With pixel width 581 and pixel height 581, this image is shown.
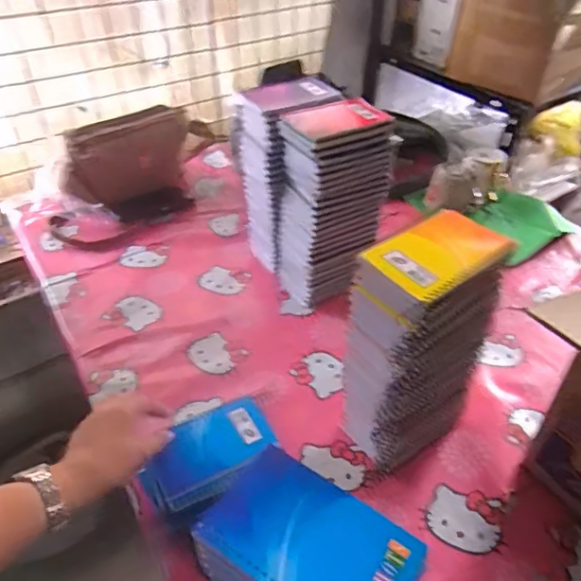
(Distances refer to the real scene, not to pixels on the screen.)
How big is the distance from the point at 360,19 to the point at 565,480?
109.4 centimetres

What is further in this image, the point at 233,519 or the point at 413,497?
the point at 413,497

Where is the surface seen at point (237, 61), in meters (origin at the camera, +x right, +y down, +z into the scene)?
(-0.119, -0.526, 1.215)

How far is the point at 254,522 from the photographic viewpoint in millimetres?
343

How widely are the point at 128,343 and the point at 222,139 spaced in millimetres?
651

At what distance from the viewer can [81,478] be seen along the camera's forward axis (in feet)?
1.63

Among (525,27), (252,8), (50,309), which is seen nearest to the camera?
(50,309)

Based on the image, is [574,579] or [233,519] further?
[574,579]

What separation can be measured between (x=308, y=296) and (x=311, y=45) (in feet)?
2.50

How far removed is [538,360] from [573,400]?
0.24 metres

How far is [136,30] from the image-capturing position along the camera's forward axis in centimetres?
106.3

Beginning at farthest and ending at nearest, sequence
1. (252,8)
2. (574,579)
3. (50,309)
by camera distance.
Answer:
(252,8)
(50,309)
(574,579)

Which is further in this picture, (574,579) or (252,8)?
(252,8)

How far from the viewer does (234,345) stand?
77.6 centimetres

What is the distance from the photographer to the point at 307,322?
2.688 feet

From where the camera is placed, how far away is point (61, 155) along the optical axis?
3.580ft

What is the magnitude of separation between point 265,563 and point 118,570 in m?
1.04

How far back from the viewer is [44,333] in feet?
4.08

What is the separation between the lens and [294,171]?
0.75 metres

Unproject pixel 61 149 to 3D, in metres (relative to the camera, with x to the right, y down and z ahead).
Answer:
(-0.462, -0.285, 1.086)

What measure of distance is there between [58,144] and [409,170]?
29.09 inches

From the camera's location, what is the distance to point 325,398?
2.315ft

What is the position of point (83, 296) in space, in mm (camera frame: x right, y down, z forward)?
(-331, 10, 858)
